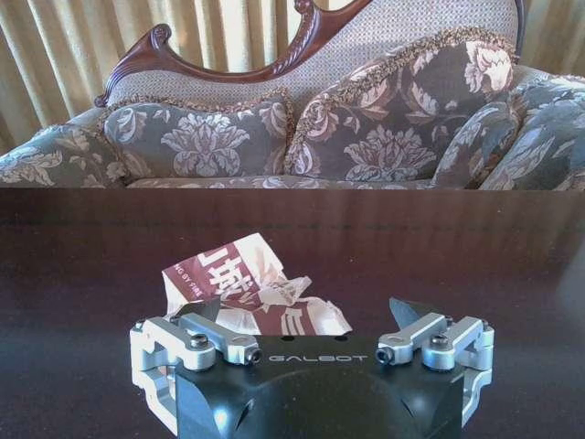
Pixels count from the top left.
[INFO] the point at [54, 141]-to-point at [21, 123] depth gap: 0.987 m.
[INFO] camera-to-point at [390, 64] distance: 1.169 m.
[INFO] the point at [19, 69] farther than the point at [332, 304] by: 1.768 m.
[INFO] camera range to the point at [493, 208]: 0.343 m.
[INFO] the point at [428, 219] range from camera: 0.331 m.
